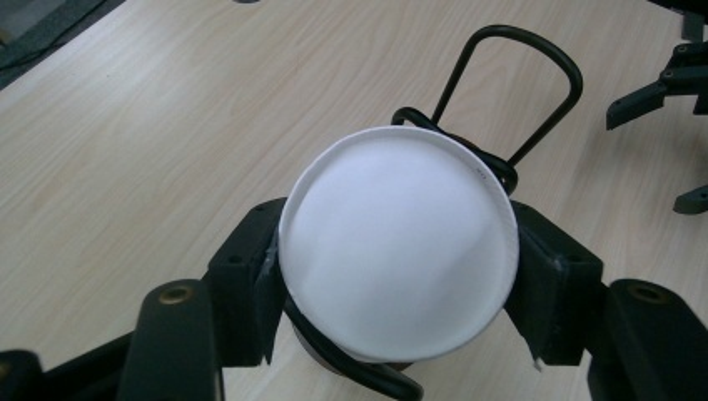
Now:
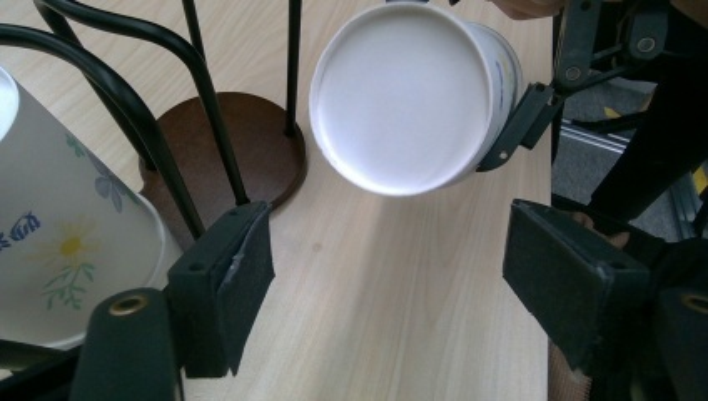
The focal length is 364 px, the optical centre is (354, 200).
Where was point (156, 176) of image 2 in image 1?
hidden
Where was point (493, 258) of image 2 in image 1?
hidden
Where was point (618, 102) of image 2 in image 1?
out of view
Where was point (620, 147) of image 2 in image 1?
out of view
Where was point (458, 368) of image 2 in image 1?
out of view
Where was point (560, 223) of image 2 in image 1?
on the gripper
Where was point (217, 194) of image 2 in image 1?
hidden
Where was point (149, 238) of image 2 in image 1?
hidden
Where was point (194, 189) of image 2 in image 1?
hidden
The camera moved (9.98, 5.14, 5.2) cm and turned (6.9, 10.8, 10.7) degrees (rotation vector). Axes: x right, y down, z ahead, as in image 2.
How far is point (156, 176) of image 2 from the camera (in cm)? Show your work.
In image 1: hidden, so can't triangulate
Depth by eye ≈ 22.5 cm
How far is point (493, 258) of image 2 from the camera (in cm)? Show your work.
In image 1: hidden, so can't triangulate
Depth by eye ≈ 23.9 cm
